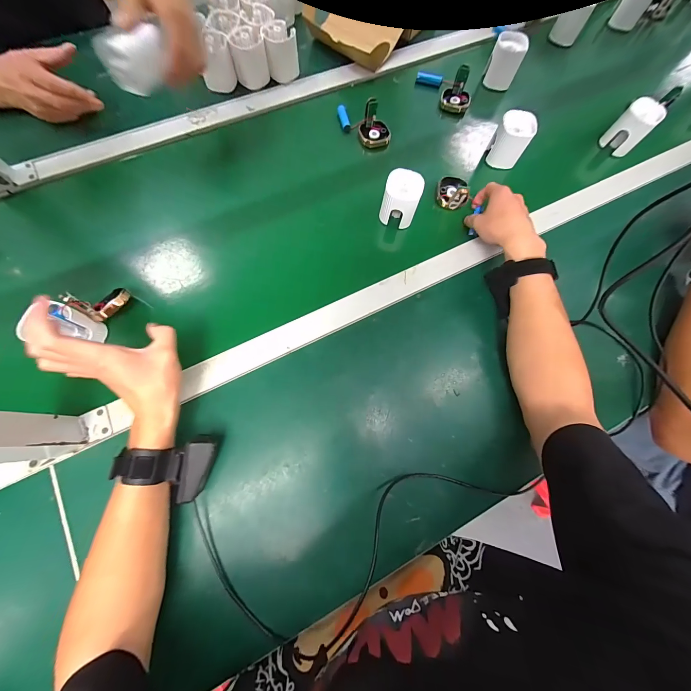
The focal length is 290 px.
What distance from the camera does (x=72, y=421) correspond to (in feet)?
1.185

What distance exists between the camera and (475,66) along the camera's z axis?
2.011 ft

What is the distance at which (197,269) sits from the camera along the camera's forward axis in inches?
18.05

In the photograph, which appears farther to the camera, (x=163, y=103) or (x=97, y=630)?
(x=163, y=103)

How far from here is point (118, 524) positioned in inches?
11.38

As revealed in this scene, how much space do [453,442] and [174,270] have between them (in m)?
0.473

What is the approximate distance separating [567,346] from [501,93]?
587 millimetres

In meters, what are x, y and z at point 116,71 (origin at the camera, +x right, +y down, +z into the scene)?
(-0.310, -0.371, 0.397)

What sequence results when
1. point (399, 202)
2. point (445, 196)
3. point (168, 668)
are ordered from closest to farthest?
point (168, 668) → point (399, 202) → point (445, 196)

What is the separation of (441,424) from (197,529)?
0.326m

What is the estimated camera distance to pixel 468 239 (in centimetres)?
48.8

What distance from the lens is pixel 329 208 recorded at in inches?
20.22

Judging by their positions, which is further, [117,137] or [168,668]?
[117,137]

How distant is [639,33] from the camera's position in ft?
2.431

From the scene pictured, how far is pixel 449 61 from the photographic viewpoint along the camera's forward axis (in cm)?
60.7

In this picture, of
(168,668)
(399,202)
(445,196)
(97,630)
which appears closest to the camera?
(97,630)

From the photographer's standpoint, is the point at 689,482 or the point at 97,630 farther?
the point at 689,482

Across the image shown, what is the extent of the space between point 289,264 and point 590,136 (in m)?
0.663

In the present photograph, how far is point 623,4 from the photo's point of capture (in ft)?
2.165

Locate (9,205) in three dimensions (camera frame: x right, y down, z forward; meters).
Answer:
(-0.568, -0.236, 0.496)

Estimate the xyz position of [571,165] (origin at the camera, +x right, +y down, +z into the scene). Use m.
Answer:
(0.490, -0.390, 0.636)

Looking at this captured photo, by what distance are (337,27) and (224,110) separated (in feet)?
1.001

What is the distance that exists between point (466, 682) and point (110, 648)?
0.962 feet
